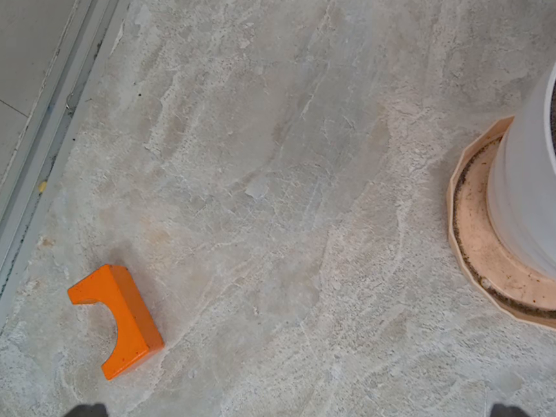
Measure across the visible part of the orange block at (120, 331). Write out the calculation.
Actual size ~ 5.8 cm
Endpoints: (92, 273), (136, 363)
Size in the image = sqrt((136 - 92)**2 + (363 - 273)**2) = 100 px
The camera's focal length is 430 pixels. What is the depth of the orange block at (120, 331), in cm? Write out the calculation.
Depth = focal length * actual size / size in the image = 430 * 5.8 / 100 = 24.9 cm
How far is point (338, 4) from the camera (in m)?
0.35
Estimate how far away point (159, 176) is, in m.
0.32
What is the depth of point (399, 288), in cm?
29.1
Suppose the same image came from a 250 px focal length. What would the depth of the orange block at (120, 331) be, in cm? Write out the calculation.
Depth = focal length * actual size / size in the image = 250 * 5.8 / 100 = 14.5 cm
